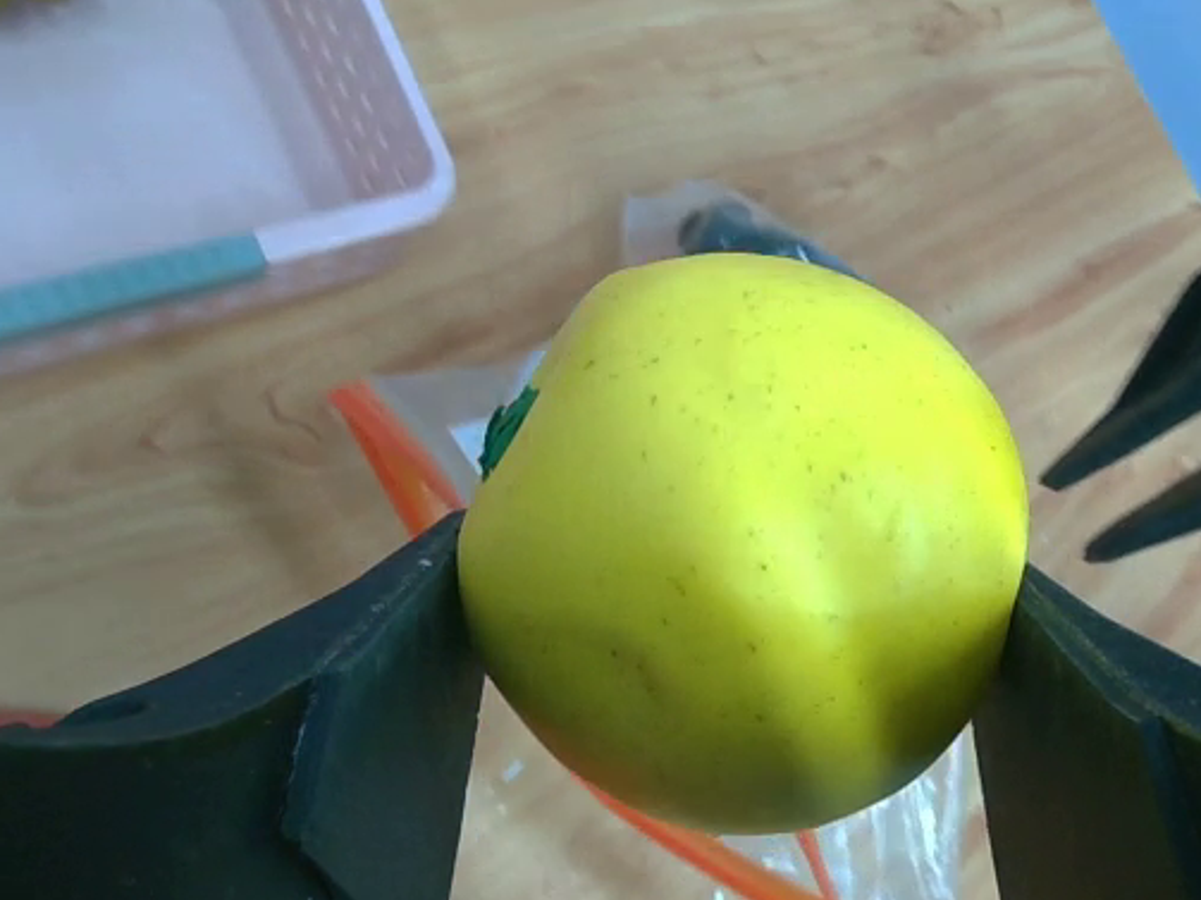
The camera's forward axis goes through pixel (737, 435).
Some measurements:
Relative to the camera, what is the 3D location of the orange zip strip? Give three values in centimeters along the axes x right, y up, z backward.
[-8.5, -1.4, -24.8]
